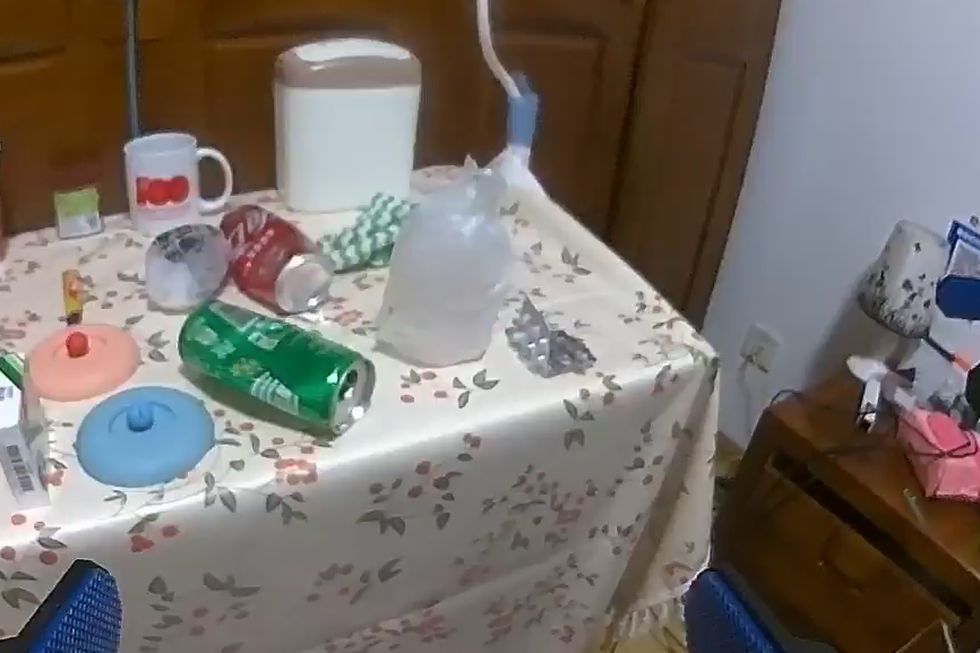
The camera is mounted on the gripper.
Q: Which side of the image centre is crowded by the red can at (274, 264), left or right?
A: left
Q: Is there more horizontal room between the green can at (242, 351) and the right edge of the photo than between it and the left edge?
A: yes
